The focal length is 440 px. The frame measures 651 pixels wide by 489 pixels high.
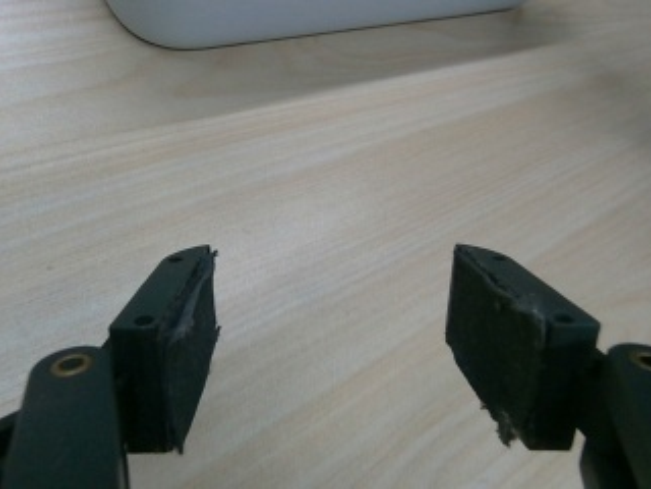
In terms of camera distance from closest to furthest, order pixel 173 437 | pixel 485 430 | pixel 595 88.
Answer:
pixel 173 437
pixel 485 430
pixel 595 88

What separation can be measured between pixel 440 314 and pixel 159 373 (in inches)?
5.13

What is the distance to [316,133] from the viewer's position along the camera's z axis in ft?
0.654

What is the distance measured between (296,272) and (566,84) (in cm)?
24.3

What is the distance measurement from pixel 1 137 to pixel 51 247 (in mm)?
47

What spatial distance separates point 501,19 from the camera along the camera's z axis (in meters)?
0.310

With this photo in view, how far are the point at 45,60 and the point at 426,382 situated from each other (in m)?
0.192

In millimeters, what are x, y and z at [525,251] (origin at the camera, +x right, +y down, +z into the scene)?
(92, 3, 210)

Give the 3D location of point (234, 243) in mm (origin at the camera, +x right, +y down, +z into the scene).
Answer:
(-33, 0, 160)

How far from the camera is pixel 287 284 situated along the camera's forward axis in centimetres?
16.0

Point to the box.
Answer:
(306, 17)

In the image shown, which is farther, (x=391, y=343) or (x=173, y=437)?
(x=391, y=343)

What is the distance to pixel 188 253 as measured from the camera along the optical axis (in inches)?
3.69

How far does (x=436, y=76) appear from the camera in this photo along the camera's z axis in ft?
0.826

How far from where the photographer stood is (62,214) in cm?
14.3

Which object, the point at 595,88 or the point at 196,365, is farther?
the point at 595,88

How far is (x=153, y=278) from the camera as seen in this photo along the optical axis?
0.083m

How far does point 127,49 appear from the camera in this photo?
18.5cm
